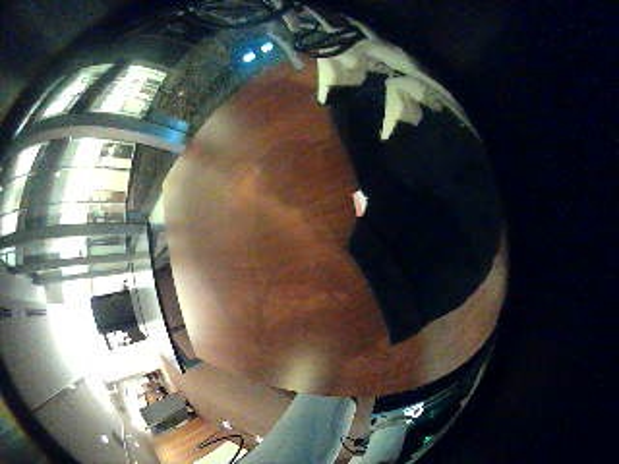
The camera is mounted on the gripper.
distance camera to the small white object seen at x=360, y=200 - 12.0 centimeters.
